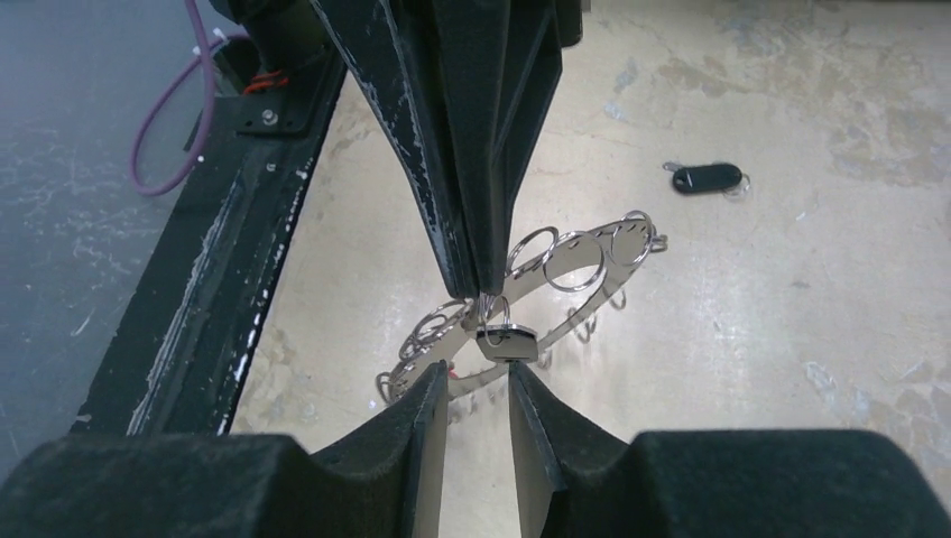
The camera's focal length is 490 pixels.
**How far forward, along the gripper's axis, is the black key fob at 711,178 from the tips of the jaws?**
About 21.1 cm, forward only.

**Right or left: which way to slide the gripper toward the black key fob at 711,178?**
Easy: right.

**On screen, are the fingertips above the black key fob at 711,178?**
No.

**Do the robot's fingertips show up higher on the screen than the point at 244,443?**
Yes.

